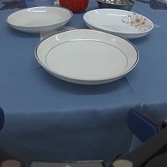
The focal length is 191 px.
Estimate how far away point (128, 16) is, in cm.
51.9
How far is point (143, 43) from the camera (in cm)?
41.3
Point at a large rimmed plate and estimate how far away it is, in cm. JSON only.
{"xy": [87, 56], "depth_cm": 34.7}
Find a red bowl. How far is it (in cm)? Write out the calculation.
Pixel: (74, 1)
Edge pixels: (58, 2), (88, 2)
Span in the image = 88 − 58 = 30 px
True span ≈ 9.3 cm
Depth = focal length × true span ÷ span in the image = 191 × 9.3 ÷ 30 = 59.2 cm
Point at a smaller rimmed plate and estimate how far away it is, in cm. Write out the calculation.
Pixel: (40, 19)
Edge pixels: (7, 23), (72, 15)
Span in the image = √((72 − 7)² + (23 − 15)²) = 65 px
True span ≈ 17.0 cm
Depth = focal length × true span ÷ span in the image = 191 × 17.0 ÷ 65 = 50.0 cm
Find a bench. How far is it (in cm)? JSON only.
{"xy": [87, 112], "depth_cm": 24.4}
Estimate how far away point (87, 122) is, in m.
0.25
